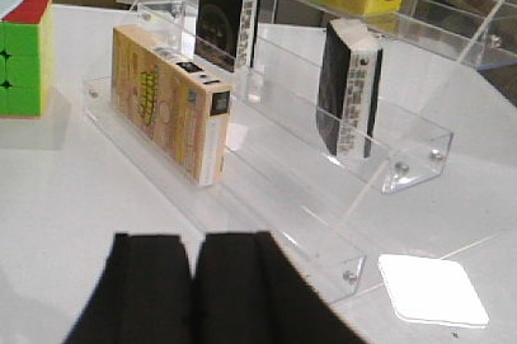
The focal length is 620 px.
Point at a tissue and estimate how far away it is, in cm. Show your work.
Pixel: (349, 88)
Opposite edges: (341, 153), (356, 21)
Size in the image = sqrt((356 - 341)^2 + (153 - 21)^2) = 133 px
True size ≈ 8.3 cm
Distance from the camera = focal length * true size / size in the image = 620 * 8.3 / 133 = 38.7 cm
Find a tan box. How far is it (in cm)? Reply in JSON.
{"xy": [170, 103], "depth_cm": 49.1}
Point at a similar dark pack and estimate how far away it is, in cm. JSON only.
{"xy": [226, 19], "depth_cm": 49.9}
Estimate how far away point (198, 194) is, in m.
0.48
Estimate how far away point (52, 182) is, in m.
0.48
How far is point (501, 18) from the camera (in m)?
0.36
